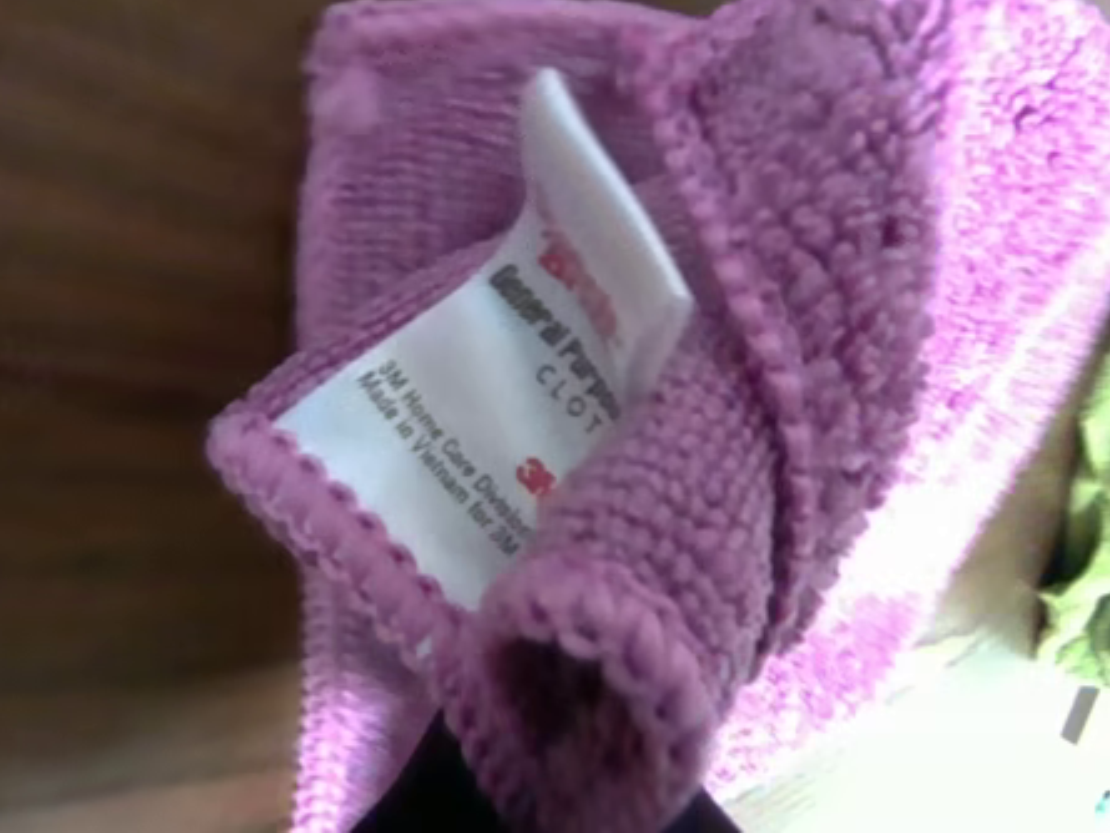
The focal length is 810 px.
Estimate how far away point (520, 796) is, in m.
0.061
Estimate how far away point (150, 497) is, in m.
0.075
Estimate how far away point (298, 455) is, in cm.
7.2
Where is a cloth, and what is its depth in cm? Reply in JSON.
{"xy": [899, 135], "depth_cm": 7.0}
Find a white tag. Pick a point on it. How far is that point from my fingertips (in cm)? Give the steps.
Where the fingertips would meet: pixel (534, 672), depth: about 9.5 cm
White tag: pixel (462, 417), depth: about 7.7 cm
Ahead = object depth - fingertip depth = 7.7 - 9.5 = -1.8 cm
Right of the fingertips: about -0.7 cm
Down from the fingertips: about -3.1 cm
Straight-line distance = sqrt(ahead^2 + right^2 + down^2) = sqrt((-1.8)^2 + (-0.7)^2 + (-3.1)^2) = 3.7 cm
